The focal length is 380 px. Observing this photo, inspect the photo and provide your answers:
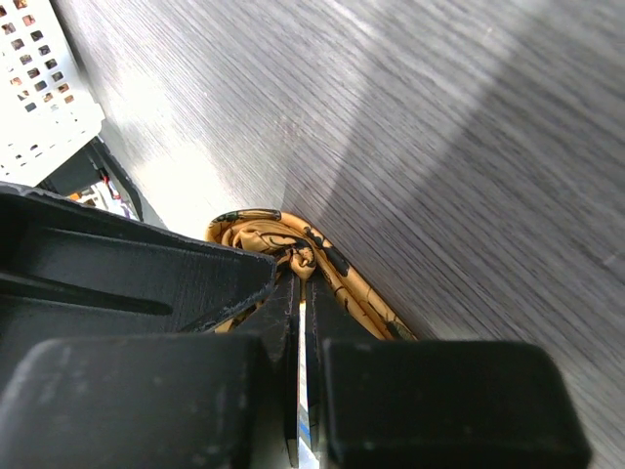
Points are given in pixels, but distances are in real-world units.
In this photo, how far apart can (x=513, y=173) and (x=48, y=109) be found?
1.102 feet

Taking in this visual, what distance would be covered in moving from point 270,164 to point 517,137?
9.1 centimetres

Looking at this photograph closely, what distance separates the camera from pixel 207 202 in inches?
9.09

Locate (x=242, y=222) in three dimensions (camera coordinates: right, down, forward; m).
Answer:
(-0.027, -0.005, 0.147)

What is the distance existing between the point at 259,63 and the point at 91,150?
418 mm

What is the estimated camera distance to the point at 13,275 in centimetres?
10.3

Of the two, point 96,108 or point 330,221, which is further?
point 96,108

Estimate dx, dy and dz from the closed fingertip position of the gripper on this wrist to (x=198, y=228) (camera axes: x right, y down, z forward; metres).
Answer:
(-0.083, -0.022, 0.135)

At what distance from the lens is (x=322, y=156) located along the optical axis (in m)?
0.111

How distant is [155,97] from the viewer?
20.1 cm

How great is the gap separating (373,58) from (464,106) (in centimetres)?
2.2

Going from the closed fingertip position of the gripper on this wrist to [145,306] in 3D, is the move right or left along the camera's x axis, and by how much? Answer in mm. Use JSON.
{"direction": "left", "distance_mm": 48}

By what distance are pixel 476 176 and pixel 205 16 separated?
0.099m

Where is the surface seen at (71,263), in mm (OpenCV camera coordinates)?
(-73, 9, 114)

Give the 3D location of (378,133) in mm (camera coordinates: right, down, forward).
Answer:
(15, -23, 88)

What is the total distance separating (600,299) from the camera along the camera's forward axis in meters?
0.067

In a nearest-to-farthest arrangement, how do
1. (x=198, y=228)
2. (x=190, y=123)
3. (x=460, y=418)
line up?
1. (x=460, y=418)
2. (x=190, y=123)
3. (x=198, y=228)

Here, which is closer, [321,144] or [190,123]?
[321,144]

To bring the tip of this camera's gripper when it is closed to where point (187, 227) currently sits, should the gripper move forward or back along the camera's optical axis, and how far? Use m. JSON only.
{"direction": "forward", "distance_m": 0.165}

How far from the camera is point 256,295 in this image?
0.406 feet

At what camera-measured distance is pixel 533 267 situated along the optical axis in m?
0.074

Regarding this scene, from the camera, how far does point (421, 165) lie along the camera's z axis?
0.083 metres

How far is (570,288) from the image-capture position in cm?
7.0

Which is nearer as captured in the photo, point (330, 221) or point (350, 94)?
point (350, 94)

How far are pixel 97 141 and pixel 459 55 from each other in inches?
18.71

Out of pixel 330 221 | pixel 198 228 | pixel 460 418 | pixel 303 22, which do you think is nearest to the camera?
pixel 460 418

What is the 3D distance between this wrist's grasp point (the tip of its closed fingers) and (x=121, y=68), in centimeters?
17.5
